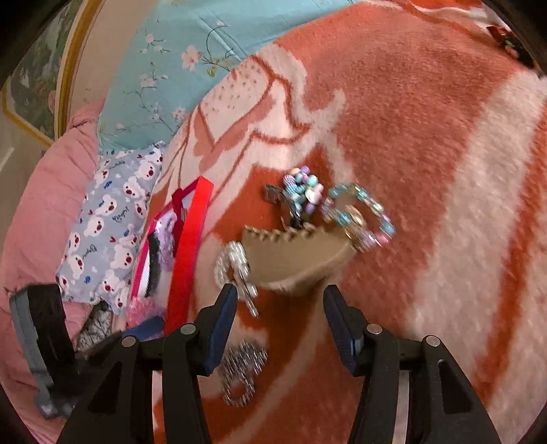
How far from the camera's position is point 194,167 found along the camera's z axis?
1.338 ft

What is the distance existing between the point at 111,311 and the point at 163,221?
523 mm

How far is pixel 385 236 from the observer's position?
111 mm

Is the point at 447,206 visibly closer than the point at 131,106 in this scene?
Yes

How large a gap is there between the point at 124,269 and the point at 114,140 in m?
0.49

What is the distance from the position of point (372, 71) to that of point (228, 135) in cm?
26.9

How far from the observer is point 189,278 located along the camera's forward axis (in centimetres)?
24.6

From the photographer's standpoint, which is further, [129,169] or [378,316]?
[129,169]

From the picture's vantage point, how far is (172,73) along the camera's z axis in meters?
0.36

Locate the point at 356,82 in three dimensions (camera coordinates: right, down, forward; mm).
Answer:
(94, -181, 190)

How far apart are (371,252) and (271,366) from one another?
4.36 inches

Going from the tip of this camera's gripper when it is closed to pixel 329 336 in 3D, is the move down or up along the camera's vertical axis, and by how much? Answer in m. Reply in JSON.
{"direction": "down", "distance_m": 0.024}

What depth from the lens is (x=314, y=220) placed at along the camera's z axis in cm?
17.7

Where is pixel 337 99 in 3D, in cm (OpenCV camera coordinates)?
(7.2, -16.2, 21.0)

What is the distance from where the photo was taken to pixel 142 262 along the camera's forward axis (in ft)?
1.23

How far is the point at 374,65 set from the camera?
16.9cm

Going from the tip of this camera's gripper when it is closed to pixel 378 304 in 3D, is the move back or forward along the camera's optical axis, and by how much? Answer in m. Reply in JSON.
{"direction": "back", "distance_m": 0.032}

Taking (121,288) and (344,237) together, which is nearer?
(344,237)

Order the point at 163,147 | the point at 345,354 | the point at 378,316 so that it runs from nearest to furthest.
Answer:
the point at 345,354, the point at 378,316, the point at 163,147

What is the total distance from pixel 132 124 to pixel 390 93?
71.3 centimetres

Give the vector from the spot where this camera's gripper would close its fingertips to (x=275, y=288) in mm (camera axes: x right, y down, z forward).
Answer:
(-3, 1, 15)

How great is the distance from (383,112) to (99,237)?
25.89 inches

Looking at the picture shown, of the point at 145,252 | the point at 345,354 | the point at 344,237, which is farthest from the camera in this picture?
the point at 145,252

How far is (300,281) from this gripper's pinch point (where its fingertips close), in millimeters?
16

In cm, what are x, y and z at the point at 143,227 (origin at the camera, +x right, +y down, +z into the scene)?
(-41.2, -2.1, 55.2)

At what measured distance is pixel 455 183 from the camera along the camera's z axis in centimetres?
8.6

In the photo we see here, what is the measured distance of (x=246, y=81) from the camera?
1.123 feet
